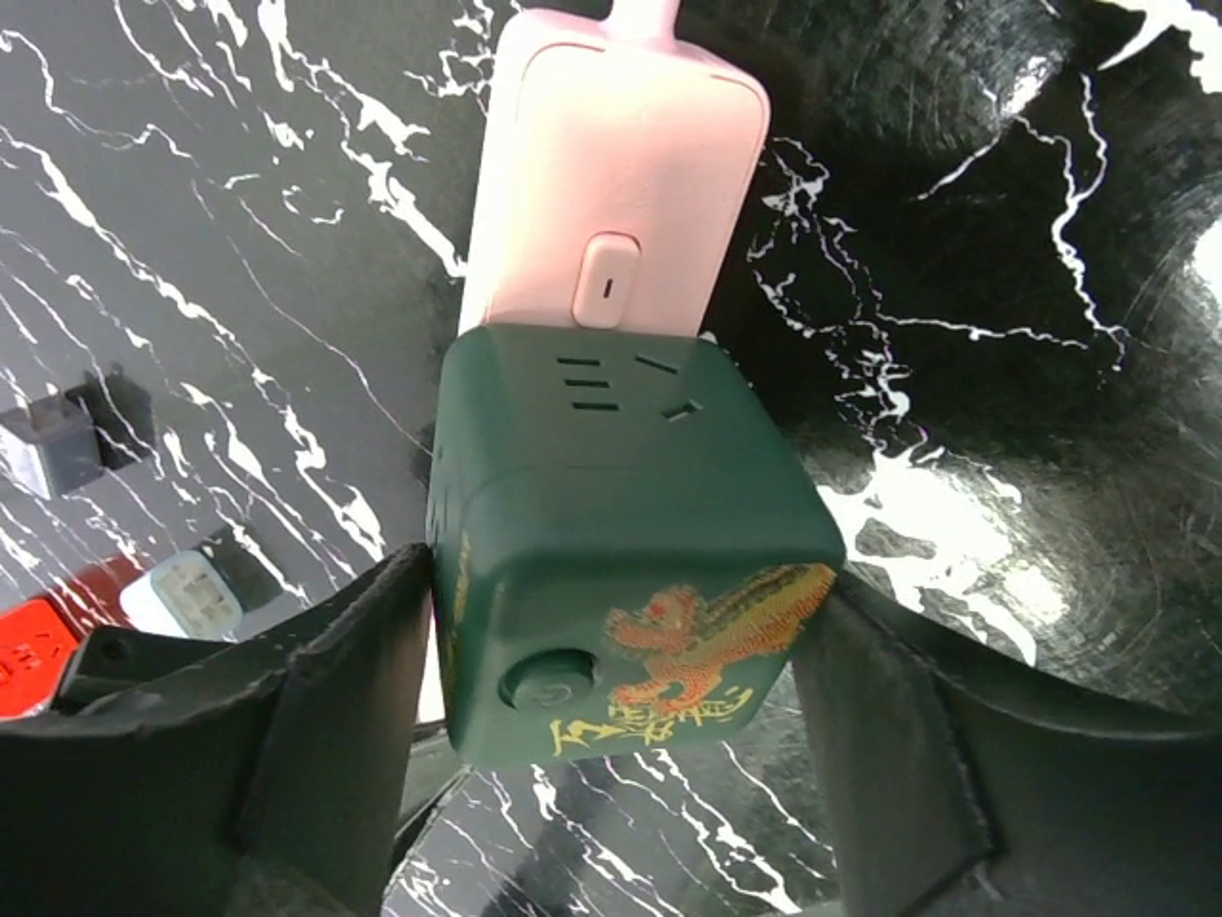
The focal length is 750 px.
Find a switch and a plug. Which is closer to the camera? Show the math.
Switch: at (608, 281), depth ≈ 12.9 cm
Plug: at (621, 556), depth ≈ 9.6 cm
Comparison: 9.6 < 12.9
Answer: plug
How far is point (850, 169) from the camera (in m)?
0.138
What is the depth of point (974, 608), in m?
0.166
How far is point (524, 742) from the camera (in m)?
0.118
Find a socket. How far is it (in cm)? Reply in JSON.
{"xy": [621, 190], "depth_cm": 12.2}
